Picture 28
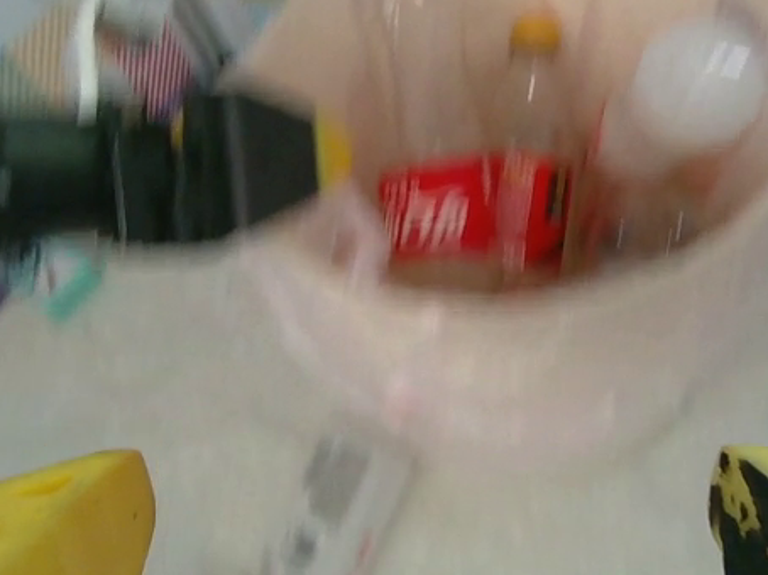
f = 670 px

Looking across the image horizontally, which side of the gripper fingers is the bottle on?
right
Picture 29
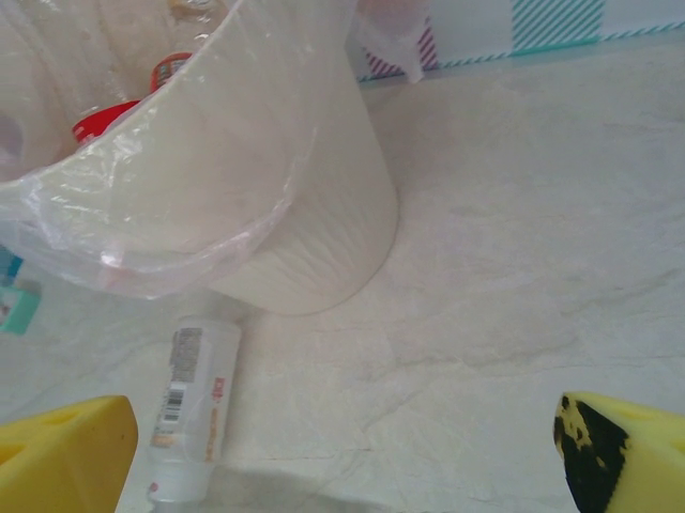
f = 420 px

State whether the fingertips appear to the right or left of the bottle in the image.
right
